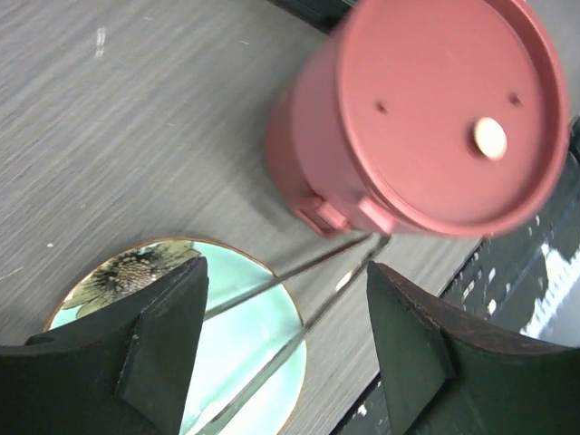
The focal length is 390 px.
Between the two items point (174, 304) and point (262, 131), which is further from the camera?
point (262, 131)

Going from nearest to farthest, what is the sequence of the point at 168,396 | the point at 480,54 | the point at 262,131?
the point at 168,396
the point at 480,54
the point at 262,131

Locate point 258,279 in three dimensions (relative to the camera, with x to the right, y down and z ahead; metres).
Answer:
(-0.025, 0.050, 0.317)

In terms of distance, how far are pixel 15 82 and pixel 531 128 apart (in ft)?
1.145

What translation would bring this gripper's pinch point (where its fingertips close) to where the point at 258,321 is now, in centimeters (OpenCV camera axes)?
(-2.4, 6.6, 16.9)

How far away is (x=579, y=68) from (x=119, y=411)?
1.913 feet

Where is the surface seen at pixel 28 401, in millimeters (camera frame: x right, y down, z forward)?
(-36, 25, 53)

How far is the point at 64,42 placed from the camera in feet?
0.968

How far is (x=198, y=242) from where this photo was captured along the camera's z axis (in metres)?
0.302

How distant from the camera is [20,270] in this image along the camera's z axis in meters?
0.284

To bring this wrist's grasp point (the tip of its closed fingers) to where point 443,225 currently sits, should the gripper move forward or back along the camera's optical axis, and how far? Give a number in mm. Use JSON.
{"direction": "forward", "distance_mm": 49}

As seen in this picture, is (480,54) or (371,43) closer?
(371,43)

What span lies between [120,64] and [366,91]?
0.697 ft

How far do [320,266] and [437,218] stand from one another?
0.172m

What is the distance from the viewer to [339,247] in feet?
1.158

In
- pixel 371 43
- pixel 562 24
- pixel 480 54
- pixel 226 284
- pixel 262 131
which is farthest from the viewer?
pixel 562 24

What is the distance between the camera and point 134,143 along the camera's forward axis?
0.309 metres

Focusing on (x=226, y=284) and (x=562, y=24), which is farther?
(x=562, y=24)

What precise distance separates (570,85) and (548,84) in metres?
0.305

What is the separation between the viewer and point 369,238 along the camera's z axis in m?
0.369

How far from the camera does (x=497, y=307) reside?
41.8 centimetres

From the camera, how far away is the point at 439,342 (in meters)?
0.077

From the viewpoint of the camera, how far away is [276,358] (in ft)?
1.032

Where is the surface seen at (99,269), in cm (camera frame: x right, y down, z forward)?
(-13.7, 3.7, 28.1)

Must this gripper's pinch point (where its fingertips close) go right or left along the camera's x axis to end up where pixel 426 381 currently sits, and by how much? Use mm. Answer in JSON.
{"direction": "right", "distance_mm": 31}

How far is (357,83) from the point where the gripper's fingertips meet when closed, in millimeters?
101

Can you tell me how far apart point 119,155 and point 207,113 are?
3.06 inches
